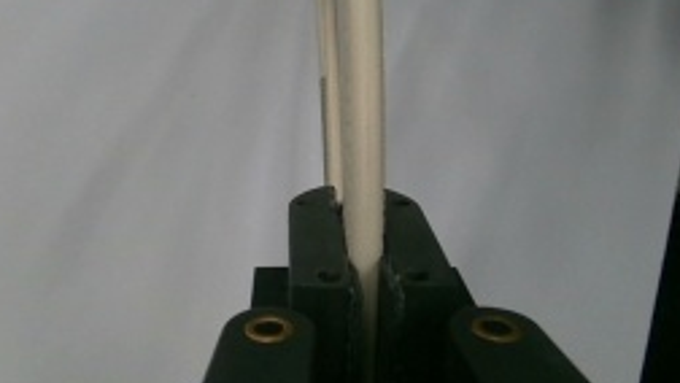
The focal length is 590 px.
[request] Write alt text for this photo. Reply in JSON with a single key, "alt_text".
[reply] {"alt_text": "A black gripper with brass-coloured rings and pale upright rods in front of a white, softly creased background"}
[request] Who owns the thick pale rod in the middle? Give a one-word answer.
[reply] Unknown
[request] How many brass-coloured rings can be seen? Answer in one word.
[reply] Two
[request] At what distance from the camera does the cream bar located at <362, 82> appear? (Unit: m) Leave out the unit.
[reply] 0.076
